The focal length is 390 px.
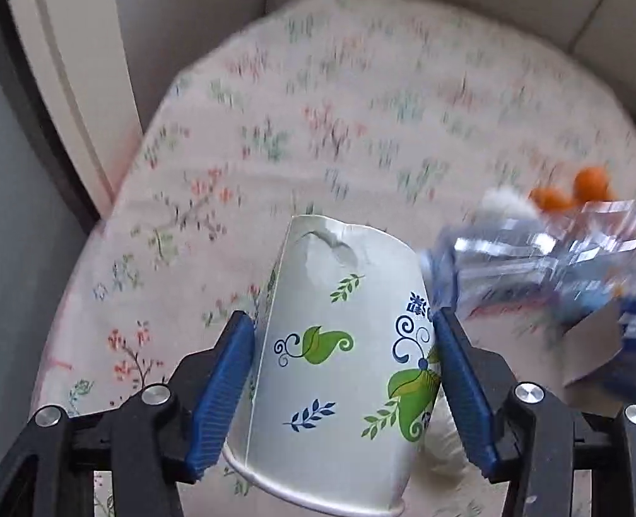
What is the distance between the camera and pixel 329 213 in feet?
0.846

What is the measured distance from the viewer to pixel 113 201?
0.261m

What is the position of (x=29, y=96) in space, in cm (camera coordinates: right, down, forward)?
(-17.3, -8.9, 16.8)

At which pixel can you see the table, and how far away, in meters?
(350, 107), 0.309 meters

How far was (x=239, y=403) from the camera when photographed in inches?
4.01

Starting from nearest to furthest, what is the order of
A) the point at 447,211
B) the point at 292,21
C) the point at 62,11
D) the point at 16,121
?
the point at 62,11
the point at 16,121
the point at 447,211
the point at 292,21

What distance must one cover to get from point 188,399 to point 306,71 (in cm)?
31.4

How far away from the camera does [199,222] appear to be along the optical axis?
0.790 ft

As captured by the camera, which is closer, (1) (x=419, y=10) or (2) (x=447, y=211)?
(2) (x=447, y=211)

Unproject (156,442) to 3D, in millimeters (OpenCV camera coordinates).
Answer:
(-32, 36, 66)

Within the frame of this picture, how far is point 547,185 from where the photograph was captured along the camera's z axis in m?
0.312

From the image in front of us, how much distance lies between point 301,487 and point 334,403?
2.4 cm

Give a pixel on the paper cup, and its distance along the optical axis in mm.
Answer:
(334, 374), 95 mm

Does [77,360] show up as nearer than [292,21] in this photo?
Yes

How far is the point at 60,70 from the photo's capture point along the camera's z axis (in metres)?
0.163

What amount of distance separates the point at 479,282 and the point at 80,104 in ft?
0.857

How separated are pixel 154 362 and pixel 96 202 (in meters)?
0.125

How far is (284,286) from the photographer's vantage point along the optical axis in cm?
11.1

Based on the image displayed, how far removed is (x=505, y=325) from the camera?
0.245 metres
